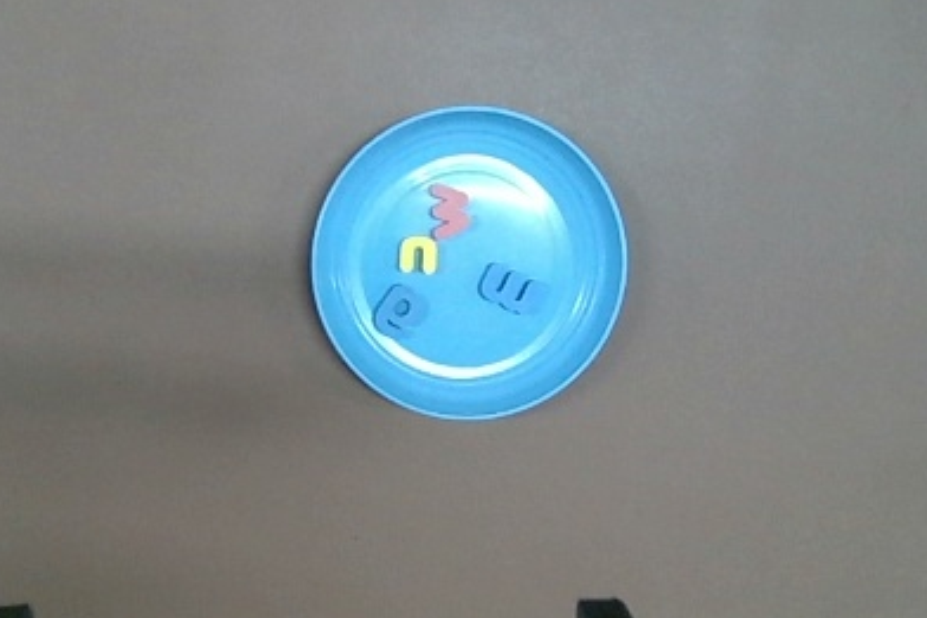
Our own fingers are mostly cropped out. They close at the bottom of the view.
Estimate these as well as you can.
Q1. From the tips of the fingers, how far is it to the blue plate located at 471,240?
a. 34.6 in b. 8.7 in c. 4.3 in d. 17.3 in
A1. d. 17.3 in

